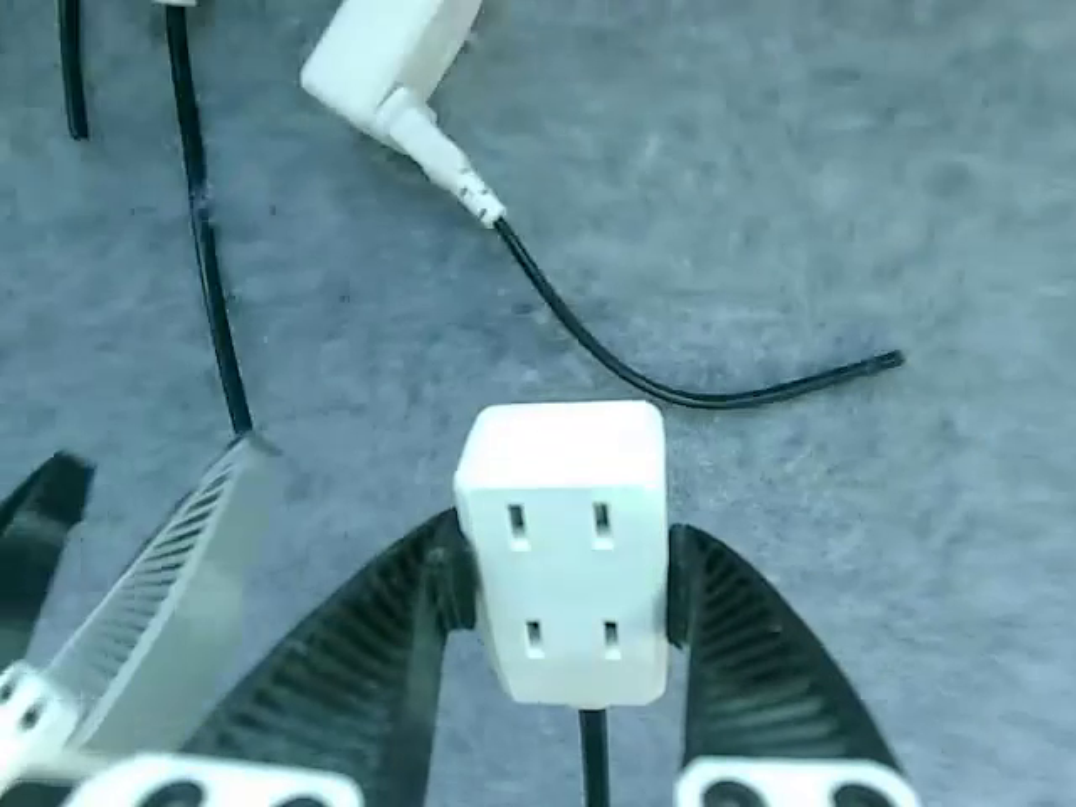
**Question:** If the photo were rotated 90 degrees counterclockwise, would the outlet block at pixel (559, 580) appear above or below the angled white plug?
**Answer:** above

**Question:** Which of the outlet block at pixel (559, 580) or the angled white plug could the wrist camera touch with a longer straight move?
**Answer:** the angled white plug

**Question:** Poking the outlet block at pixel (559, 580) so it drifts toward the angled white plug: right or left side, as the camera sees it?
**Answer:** right

